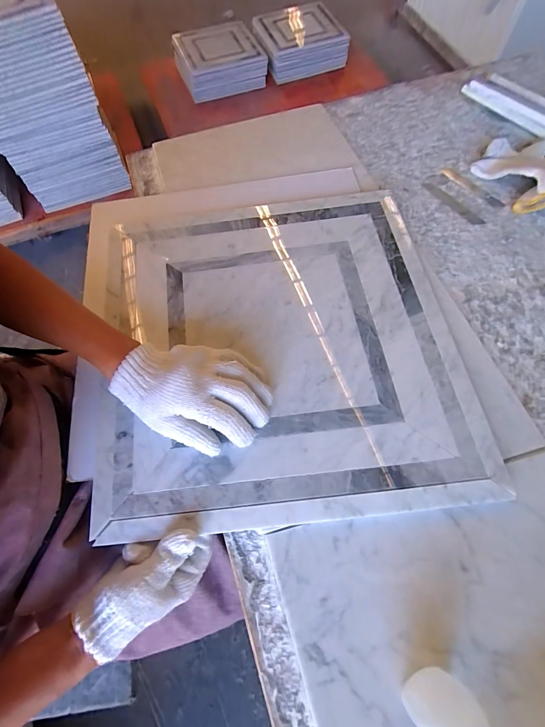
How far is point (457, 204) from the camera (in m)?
0.46
